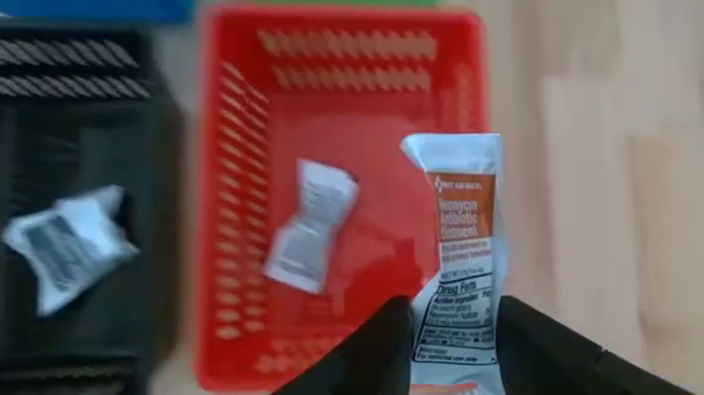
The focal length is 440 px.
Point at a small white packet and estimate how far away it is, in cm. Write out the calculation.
Location: (297, 264)
Edges: (293, 285), (331, 168)
Apparent size = sqrt((331 - 293)^2 + (285 - 168)^2) = 123 px
Real size: about 6.0 cm
Depth = focal length * real size / apparent size = 440 * 6.0 / 123 = 21.5 cm
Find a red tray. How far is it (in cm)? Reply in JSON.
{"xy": [336, 77], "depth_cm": 21.7}
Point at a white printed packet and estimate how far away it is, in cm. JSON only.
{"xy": [459, 158], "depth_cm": 9.9}
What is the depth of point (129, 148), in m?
0.22
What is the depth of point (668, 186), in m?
0.25
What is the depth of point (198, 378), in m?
0.16
